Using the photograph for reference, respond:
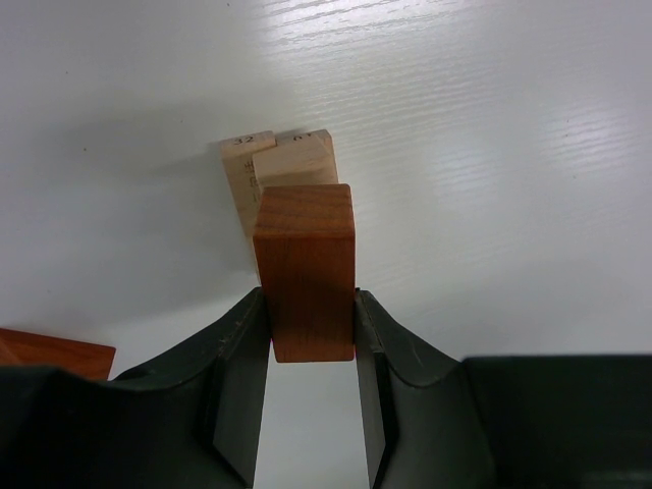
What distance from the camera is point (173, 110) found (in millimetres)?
169

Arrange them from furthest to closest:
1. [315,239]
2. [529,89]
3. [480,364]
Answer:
1. [529,89]
2. [315,239]
3. [480,364]

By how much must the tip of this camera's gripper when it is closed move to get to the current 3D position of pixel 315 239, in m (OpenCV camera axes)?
(0.003, -0.020, -0.034)

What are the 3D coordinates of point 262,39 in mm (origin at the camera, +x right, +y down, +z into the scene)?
(-28, -84, 163)

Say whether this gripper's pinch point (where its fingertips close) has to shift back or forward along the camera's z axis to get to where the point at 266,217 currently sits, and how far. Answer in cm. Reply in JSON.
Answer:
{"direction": "back", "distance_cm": 2.7}

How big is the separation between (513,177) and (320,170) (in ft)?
0.420

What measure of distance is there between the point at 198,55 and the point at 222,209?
6.9 cm

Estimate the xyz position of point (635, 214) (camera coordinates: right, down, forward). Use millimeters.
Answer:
(197, -20, 256)

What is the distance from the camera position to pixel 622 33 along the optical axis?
193 mm

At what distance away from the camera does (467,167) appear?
0.698ft

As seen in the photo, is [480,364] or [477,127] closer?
[480,364]

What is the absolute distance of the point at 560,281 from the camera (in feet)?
0.894

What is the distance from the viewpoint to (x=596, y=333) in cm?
31.1

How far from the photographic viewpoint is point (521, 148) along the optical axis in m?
0.214

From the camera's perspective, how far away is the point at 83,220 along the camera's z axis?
185 mm

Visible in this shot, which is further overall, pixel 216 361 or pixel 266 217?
pixel 266 217

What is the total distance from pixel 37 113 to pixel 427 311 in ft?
0.751

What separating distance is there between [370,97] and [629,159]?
6.52 inches

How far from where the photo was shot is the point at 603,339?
317 millimetres

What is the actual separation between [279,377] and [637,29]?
275 millimetres

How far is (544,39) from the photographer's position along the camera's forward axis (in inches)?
7.36

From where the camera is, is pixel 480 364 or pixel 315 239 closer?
pixel 480 364

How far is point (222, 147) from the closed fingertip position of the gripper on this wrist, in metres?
0.077

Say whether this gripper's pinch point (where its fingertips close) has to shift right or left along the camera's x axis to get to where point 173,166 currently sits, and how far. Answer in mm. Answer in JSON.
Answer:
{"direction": "left", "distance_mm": 64}

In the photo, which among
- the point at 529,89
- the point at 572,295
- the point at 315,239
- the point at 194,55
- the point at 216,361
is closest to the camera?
the point at 216,361

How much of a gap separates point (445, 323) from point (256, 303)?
0.596ft

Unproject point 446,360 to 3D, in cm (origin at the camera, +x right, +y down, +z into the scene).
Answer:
(2.3, 2.3, 7.9)
